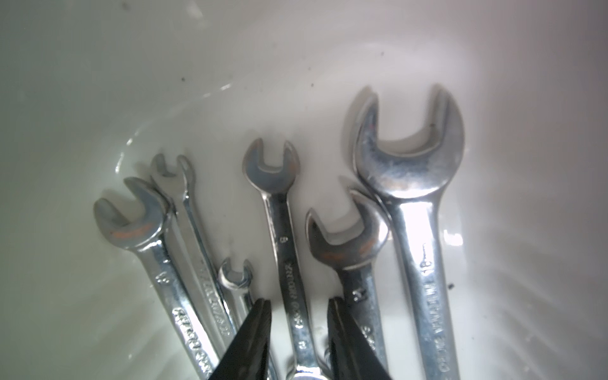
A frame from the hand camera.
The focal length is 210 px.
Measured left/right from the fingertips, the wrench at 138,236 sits seven centimetres left.
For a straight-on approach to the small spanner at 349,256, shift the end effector two centimetres right and three centimetres up.
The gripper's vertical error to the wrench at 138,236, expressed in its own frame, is three centimetres up.
